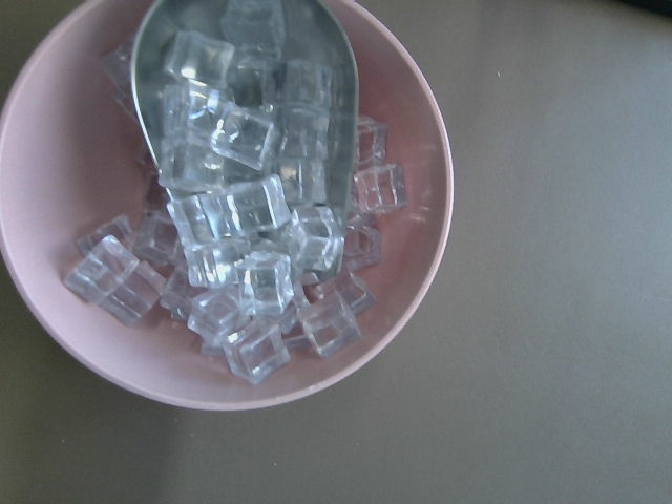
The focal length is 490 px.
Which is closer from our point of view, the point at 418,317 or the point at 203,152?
the point at 203,152

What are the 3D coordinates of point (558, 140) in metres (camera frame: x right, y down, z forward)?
(0.151, -0.076, 0.333)

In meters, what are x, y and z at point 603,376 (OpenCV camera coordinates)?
(0.187, 0.089, 0.341)

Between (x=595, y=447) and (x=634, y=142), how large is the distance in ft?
0.712

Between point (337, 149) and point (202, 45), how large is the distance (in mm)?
76

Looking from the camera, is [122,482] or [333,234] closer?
[333,234]

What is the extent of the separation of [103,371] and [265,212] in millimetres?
97

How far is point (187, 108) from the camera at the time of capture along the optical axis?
8.71 inches

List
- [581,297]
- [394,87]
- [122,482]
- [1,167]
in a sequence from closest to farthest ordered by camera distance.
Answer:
[1,167], [394,87], [122,482], [581,297]

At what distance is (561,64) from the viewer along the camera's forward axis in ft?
1.091

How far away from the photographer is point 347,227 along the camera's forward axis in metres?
0.266

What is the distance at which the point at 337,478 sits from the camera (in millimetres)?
321

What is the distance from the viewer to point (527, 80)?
0.330 m

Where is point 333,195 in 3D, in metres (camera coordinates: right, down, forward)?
(-0.002, -0.026, 0.232)

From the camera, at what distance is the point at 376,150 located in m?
0.268

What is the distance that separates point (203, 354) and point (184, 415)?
0.075 metres

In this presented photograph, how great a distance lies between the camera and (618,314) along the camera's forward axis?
341 mm

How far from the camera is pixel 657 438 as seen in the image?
347 mm

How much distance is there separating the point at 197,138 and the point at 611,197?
11.07 inches

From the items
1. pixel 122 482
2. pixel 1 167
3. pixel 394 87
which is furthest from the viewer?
pixel 122 482

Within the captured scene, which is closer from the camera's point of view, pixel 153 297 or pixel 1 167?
pixel 1 167

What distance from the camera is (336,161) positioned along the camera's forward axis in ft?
0.753

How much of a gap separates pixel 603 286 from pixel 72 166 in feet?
1.117
